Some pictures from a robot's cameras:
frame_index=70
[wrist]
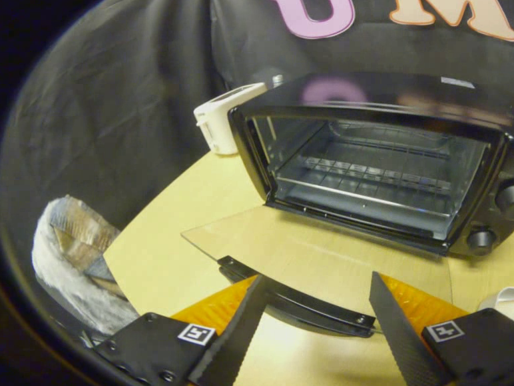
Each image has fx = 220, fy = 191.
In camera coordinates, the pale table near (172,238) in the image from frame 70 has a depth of 39.7 centimeters.
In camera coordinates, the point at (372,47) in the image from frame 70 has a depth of 41.3 centimeters.
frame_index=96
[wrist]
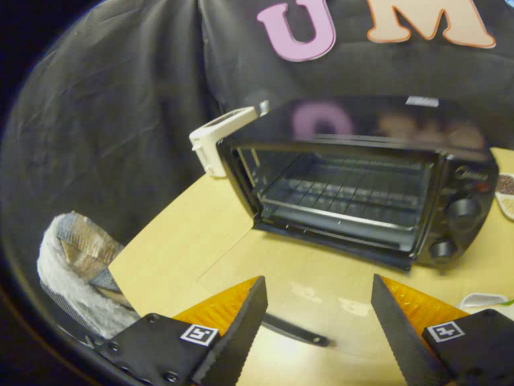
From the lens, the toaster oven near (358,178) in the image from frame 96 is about 36.5 centimeters away.
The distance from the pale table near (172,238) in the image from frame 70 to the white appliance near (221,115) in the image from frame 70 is 33.8 centimeters.
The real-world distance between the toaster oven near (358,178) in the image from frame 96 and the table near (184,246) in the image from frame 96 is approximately 38.1 centimeters.
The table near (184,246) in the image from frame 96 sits 43.3 centimeters from the camera.
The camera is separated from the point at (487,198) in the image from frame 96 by 9.8 centimeters.
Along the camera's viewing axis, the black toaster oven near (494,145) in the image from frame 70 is 7.6 centimeters out.
